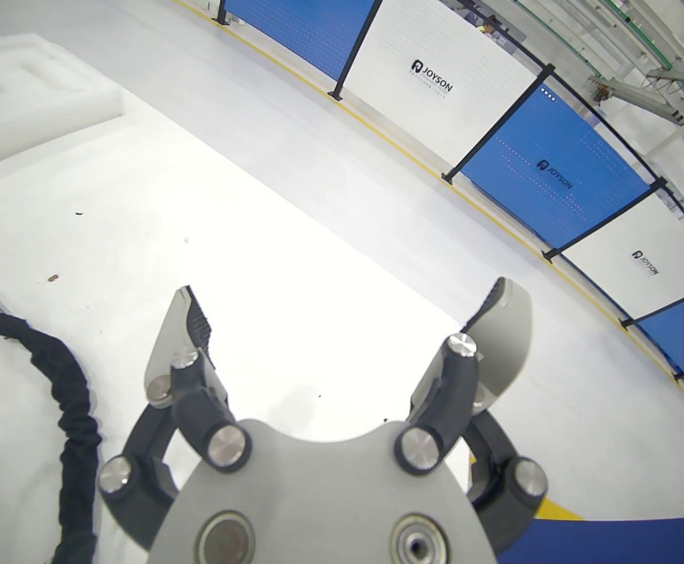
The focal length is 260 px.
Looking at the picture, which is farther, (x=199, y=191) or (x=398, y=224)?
(x=398, y=224)

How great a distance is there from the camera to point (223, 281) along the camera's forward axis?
32.6cm

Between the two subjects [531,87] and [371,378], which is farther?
[531,87]

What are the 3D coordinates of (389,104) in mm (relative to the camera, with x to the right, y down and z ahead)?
(543, -1586, 2400)

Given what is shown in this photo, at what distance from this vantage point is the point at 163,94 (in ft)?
4.749

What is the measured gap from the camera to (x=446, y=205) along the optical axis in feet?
7.394

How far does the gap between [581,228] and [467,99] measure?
1.711m

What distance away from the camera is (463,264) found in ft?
6.064

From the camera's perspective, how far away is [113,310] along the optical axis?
0.840 feet

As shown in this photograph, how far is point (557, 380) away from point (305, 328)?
6.748ft

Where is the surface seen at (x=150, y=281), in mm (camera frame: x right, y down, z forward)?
(-205, 11, 288)

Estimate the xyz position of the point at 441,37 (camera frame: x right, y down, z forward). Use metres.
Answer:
(0.867, -1.849, 1.918)

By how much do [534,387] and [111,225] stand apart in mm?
2002

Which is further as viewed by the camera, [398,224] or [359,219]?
[398,224]

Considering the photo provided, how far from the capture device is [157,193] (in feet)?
1.153

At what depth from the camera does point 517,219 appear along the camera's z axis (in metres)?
2.663

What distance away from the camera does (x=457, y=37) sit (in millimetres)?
1880

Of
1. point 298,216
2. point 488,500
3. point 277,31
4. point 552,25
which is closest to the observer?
point 488,500

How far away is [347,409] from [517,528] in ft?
0.903

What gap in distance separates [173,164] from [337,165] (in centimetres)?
159.3

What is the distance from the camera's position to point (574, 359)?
1.823 meters

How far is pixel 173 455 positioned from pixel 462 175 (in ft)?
10.123

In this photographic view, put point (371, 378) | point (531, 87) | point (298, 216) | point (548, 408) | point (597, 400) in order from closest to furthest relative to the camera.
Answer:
1. point (371, 378)
2. point (298, 216)
3. point (548, 408)
4. point (597, 400)
5. point (531, 87)
